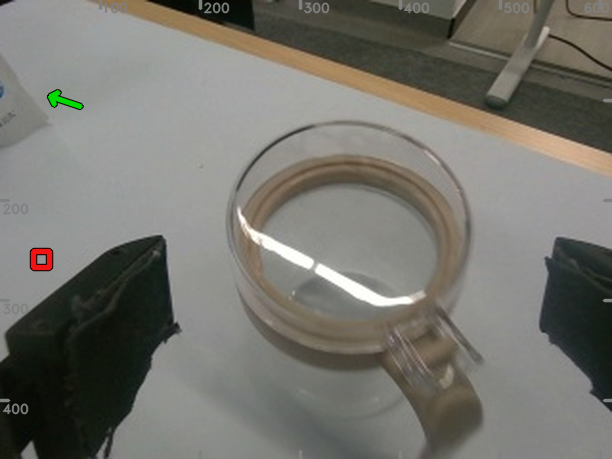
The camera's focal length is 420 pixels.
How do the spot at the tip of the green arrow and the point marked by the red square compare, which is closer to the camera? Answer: point marked by the red square
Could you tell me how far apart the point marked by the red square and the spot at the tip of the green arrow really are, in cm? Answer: 16.9
